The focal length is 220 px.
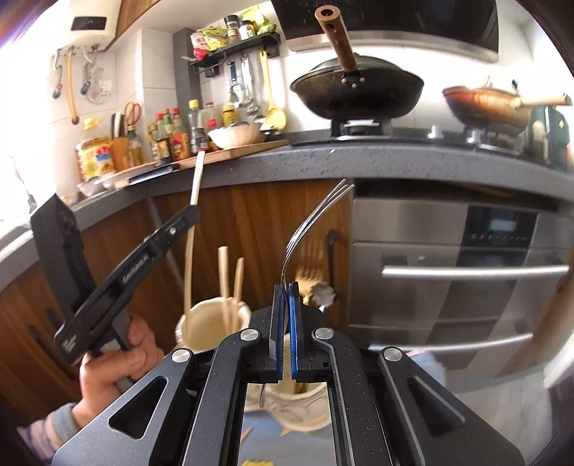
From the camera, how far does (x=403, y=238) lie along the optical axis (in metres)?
0.333

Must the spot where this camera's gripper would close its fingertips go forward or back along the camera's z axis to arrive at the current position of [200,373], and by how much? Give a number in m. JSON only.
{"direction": "back", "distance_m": 0.065}

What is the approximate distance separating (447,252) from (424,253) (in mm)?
46

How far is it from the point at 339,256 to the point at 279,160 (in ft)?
0.638

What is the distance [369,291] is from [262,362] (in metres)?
0.376

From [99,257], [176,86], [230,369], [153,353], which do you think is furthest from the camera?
[176,86]

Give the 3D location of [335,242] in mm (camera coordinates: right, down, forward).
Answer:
(83, 9, 375)

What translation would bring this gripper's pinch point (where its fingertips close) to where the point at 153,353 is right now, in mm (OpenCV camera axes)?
(-114, 61, 12)

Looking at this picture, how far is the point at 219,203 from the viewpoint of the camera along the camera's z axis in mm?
421

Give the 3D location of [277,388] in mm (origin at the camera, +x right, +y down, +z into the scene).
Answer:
(-9, 144, 175)

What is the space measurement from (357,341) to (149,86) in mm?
1207

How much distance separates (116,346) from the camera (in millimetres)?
118

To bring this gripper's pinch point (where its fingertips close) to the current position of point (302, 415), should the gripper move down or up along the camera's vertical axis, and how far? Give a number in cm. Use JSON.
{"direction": "down", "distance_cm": 14.0}

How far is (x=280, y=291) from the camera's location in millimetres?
114

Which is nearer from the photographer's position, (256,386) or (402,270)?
(256,386)

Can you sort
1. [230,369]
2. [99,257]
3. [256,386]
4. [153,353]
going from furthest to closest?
1. [99,257]
2. [256,386]
3. [153,353]
4. [230,369]

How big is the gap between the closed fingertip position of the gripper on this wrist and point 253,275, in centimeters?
36.4

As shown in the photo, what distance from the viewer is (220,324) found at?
0.789 feet

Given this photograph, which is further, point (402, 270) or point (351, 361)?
point (402, 270)

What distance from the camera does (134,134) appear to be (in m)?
0.675

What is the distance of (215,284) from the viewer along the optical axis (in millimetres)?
543

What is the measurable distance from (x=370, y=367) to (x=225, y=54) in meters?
1.054

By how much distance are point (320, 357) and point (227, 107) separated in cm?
98.7

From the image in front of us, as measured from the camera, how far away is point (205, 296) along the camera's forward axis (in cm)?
58.6

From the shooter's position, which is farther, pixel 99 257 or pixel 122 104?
pixel 122 104

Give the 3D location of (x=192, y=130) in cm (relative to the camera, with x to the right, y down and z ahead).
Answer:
(-37.0, -41.3, 73.0)

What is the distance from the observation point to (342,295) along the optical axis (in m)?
0.423
